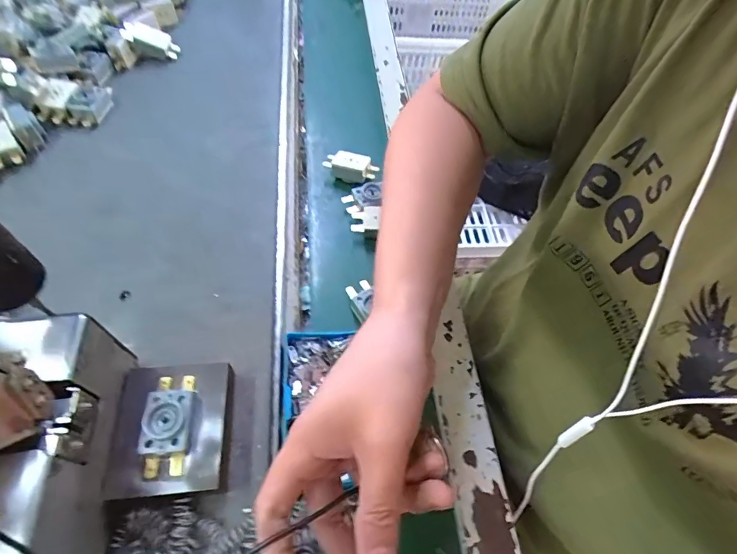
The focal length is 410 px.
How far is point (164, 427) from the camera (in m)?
0.25
